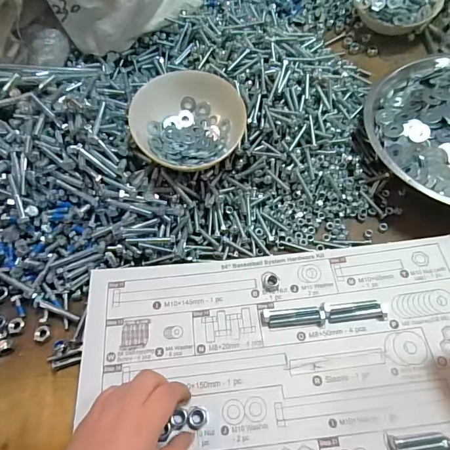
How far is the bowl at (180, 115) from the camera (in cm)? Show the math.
Edges: (128, 121), (247, 121)
Physical span ≈ 14.2 cm
Span in pixels = 247 - 128 = 119 px
Focal length ≈ 370 px
Depth = focal length × physical span / span in pixels = 370 × 14.2 / 119 = 44.2 cm
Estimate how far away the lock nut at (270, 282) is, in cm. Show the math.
Edges: (270, 272), (270, 292)
Physical span ≈ 2.1 cm
Span in pixels = 292 - 272 = 20 px
Depth = focal length × physical span / span in pixels = 370 × 2.1 / 20 = 38.9 cm
